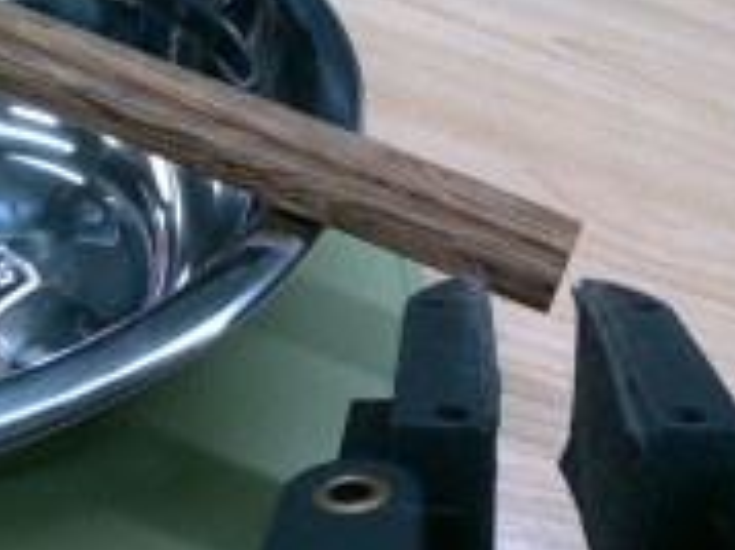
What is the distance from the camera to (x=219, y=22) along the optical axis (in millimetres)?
160

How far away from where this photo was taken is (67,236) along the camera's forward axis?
165mm

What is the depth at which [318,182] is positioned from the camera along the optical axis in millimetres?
98

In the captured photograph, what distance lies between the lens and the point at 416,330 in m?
0.090

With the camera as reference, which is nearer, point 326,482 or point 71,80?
point 326,482

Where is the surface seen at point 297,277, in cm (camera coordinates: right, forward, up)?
(-1.3, 17.2, -0.1)

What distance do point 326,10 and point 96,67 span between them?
43 millimetres

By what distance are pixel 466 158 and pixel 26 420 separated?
14.0 centimetres

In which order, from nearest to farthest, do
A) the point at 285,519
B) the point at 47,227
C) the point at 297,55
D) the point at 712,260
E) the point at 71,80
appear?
the point at 285,519, the point at 71,80, the point at 297,55, the point at 47,227, the point at 712,260

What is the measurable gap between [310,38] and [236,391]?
0.058 meters

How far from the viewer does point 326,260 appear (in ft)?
0.577

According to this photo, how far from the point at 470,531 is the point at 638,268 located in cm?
13.1

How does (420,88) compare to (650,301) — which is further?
(420,88)

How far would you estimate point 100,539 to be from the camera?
13.1cm

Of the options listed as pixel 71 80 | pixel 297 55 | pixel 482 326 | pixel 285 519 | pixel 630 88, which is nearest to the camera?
pixel 285 519

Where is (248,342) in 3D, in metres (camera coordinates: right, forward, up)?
(-0.020, 0.159, -0.012)

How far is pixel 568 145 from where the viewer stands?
0.723 feet

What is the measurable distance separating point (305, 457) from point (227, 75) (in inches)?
2.64

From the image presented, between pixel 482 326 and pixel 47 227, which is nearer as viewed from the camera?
pixel 482 326

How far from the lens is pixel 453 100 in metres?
0.227

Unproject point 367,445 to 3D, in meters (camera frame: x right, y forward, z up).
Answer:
(0.000, 0.083, -0.016)

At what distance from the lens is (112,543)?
0.131m
